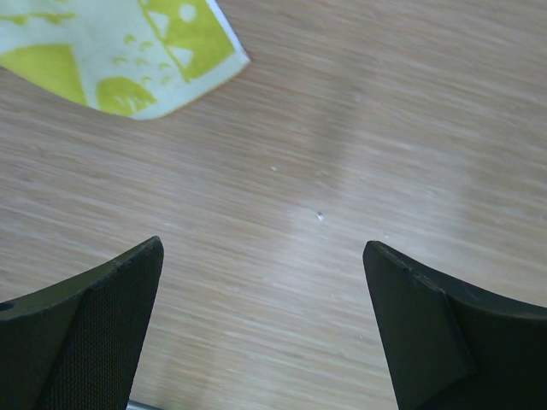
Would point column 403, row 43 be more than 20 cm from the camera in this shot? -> yes
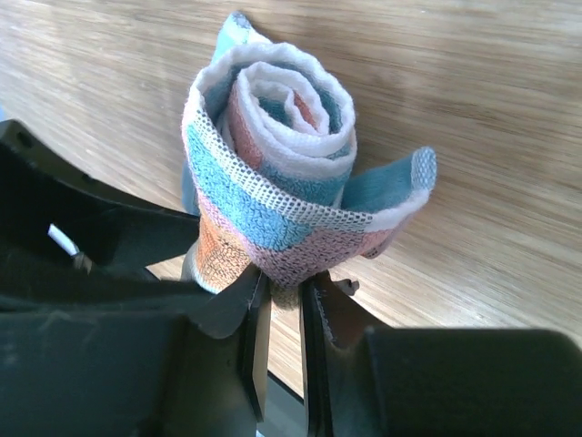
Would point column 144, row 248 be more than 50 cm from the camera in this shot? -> no
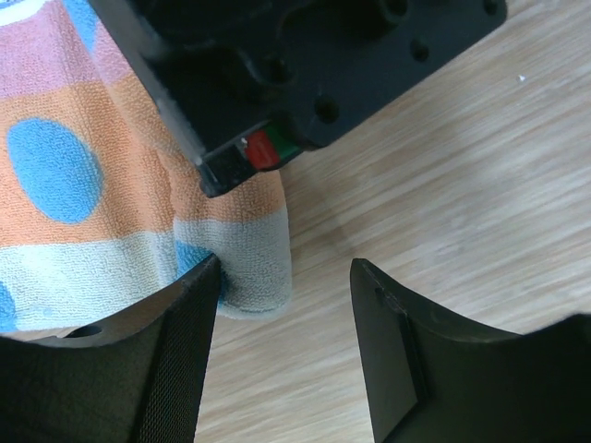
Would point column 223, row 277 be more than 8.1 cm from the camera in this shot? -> yes
